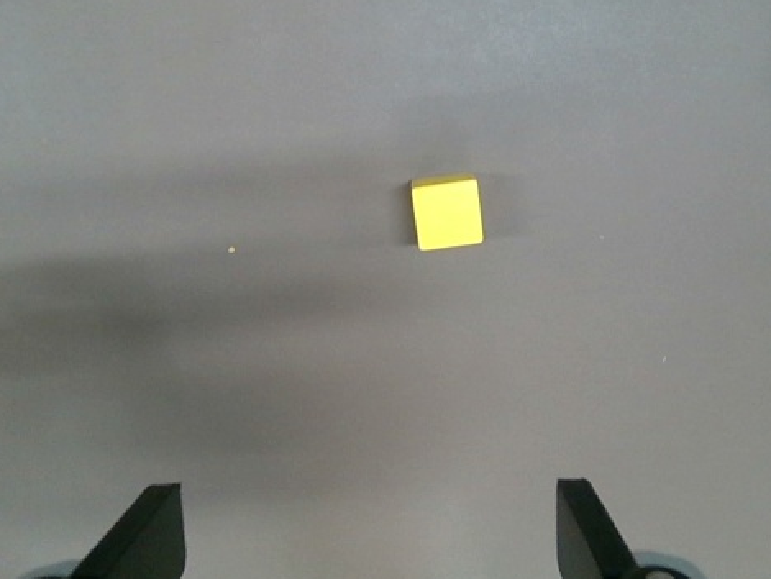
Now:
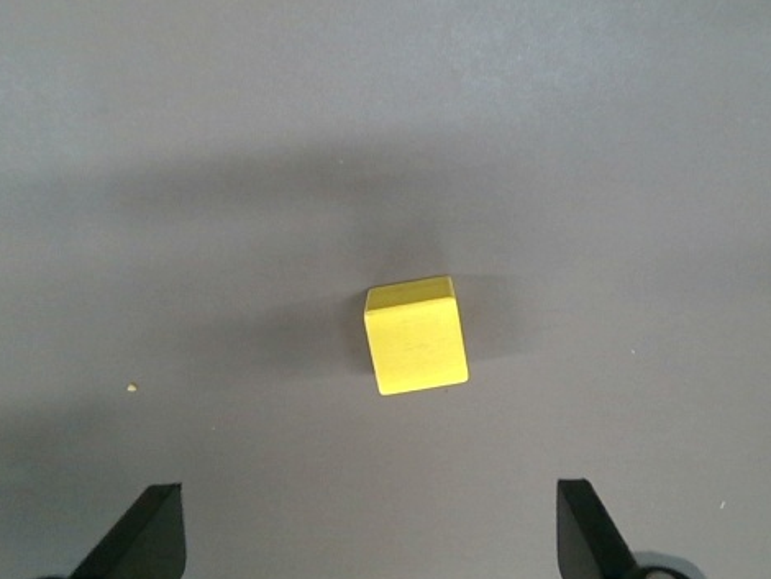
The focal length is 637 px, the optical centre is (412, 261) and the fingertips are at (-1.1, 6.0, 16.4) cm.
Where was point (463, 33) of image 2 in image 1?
out of view
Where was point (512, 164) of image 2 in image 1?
[520, 92]
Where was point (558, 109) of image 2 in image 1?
[555, 53]
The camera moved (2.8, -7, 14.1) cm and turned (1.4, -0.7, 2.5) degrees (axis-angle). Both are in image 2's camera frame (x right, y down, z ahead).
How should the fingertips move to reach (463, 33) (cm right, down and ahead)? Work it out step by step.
Match in image 1: out of view, so can't triangulate
Depth ~ 34.6 cm
Right of the camera = (x - centre x) * depth / focal length = (463 - 412) * 34.6 / 637 = 2.8 cm
Down from the camera = (y - centre y) * depth / focal length = (33 - 261) * 34.6 / 637 = -12.4 cm
Offset = (right, down, depth) - fingertips = (2.8, -12.4, 34.6) - (-1.1, 6.0, 16.4) = (3.9, -18.4, 18.2) cm
Between the fingers? no
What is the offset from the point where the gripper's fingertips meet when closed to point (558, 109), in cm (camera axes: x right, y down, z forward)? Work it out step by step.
Match in image 1: (555, 53)
Lens distortion: small
Without the rotation = (555, 53) rotated by (-1.4, 0.7, -2.5) degrees = (553, 63)
Shift in y = 63 - 109 = -46 px
Pixels from centre = 63 - 261 = -198 px
Depth = (focal length * move down - pixels from centre * move ahead) / shift = (637 * (-7) - (-198) * 14.1) / (-46) = (-4459 - (-2791.8)) / (-46) = -1667.2 / (-46) = 36.2 cm
Right of the camera = (x - centre x) * depth / focal length = (558 - 412) * 36.2 / 637 = 8.3 cm
Down from the camera = (y - centre y) * depth / focal length = (109 - 261) * 36.2 / 637 = -8.6 cm
Offset = (right, down, depth) - fingertips = (8.3, -8.6, 36.2) - (-1.1, 6.0, 16.4) = (9.4, -14.6, 19.8) cm
Between the fingers? no
